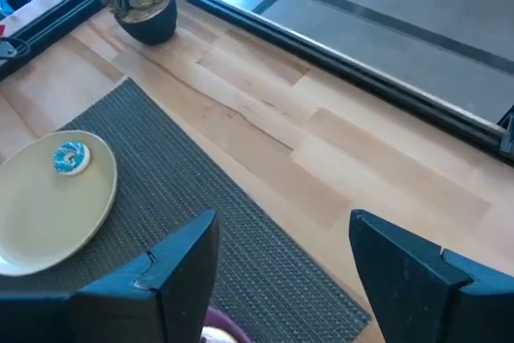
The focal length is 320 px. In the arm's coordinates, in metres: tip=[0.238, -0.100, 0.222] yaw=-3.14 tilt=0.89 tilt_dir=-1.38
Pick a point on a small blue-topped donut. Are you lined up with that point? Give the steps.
Small blue-topped donut: at (71, 156)
Where the gripper would land if lowered straight down: (323, 310)
Error right in the picture ≈ -0.316 m
Error up in the picture ≈ 0.192 m
Picture right, in the arm's axes = (cos(yaw), sin(yaw)) = (cos(-3.14), sin(-3.14)) = (-1.000, -0.002)
Picture up, in the arm's axes = (-sin(yaw), cos(yaw)) = (0.002, -1.000)
Move = error right * picture right + error up * picture up = -0.316 * (-1.000, -0.002) + 0.192 * (0.002, -1.000) = (0.316, -0.191) m
New position = tip + move = (0.238, -0.100) + (0.316, -0.191) = (0.554, -0.291) m
Distance to move = sqrt(0.316^2 + (-0.191)^2) = 0.369 m
Lined up (within 0.02 m)? 0.369 >= 0.02, so no
